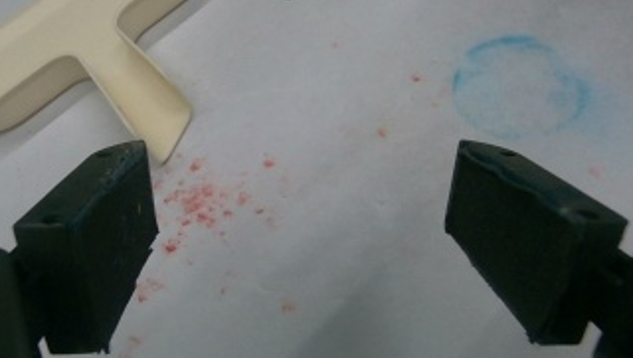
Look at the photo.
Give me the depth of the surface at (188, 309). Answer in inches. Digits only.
5.9
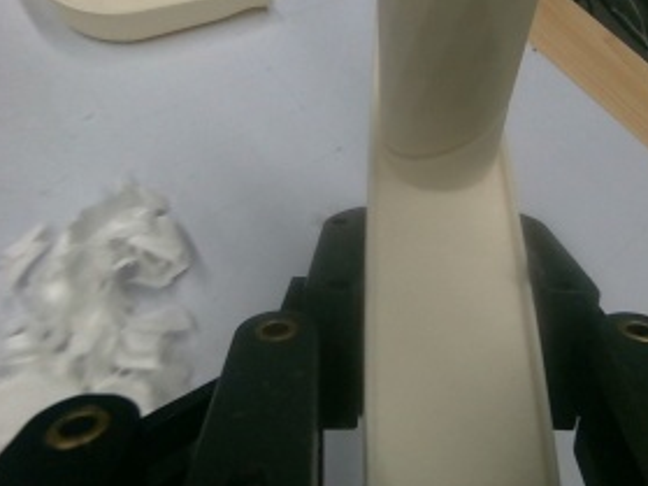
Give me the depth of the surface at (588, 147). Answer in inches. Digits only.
10.2
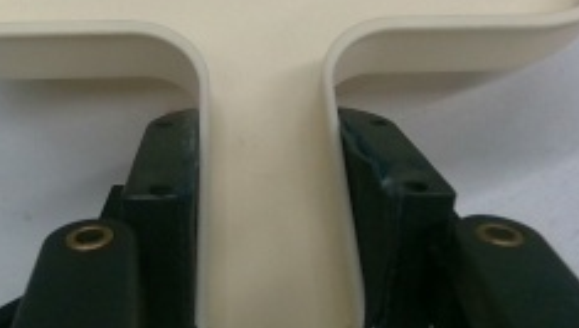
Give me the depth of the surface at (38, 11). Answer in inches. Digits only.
4.8
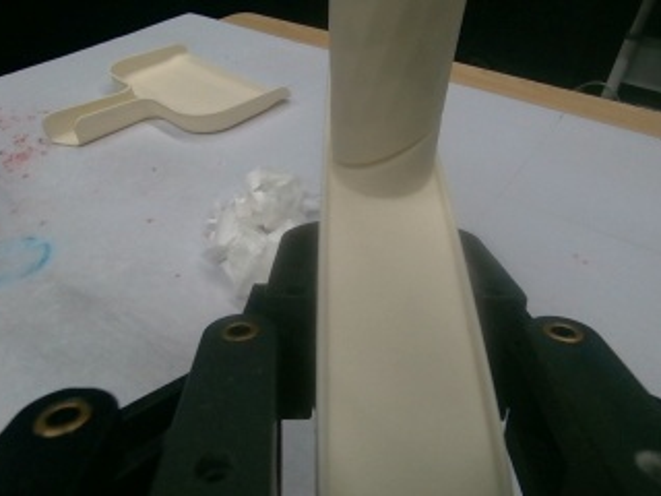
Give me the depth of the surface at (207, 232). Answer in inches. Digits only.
11.4
